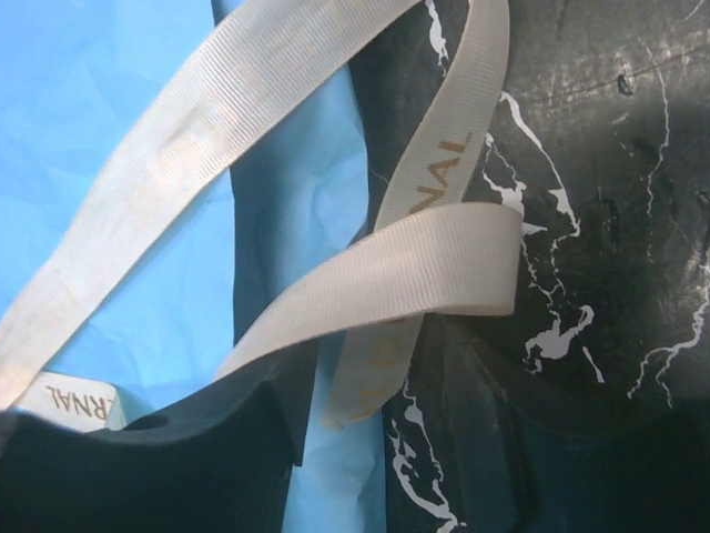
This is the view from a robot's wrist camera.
- What is the current distance between the fingertips and the creased light blue paper sheet at pixel (44, 71), in millimetres? Answer in JSON.
- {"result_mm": 120}
